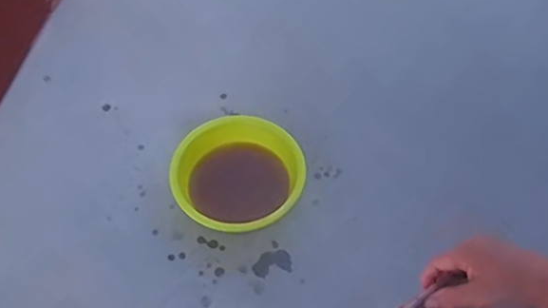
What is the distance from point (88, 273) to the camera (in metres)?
1.368

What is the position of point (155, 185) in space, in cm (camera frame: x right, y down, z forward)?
(-34.5, 9.2, 154.1)

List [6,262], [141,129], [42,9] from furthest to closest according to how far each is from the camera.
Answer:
1. [42,9]
2. [141,129]
3. [6,262]

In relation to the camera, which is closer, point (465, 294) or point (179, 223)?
point (465, 294)

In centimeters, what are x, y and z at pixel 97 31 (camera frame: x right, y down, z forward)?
(-60.8, -41.8, 183.3)

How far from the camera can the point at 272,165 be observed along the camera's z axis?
1.509 meters

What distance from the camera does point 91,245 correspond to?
1418 mm

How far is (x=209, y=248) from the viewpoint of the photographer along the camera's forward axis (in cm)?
142.9

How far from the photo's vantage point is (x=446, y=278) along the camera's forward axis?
51.0 cm

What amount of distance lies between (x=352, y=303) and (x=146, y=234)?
57.5 cm

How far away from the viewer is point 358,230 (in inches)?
59.34

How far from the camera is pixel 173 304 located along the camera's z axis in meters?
1.348

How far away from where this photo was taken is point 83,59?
5.798ft

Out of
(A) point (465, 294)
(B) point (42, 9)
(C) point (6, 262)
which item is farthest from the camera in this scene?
(B) point (42, 9)

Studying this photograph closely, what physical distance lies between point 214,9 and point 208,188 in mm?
741

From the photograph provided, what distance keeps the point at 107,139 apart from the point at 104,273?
1.434ft

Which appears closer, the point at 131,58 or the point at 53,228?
the point at 53,228

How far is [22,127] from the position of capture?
1.635m

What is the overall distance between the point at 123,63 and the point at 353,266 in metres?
0.970

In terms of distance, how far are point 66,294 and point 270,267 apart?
1.725 ft

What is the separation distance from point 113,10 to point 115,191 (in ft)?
2.358

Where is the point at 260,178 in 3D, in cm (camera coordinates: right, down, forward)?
(-3.9, 6.7, 149.1)

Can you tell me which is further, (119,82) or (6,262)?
(119,82)
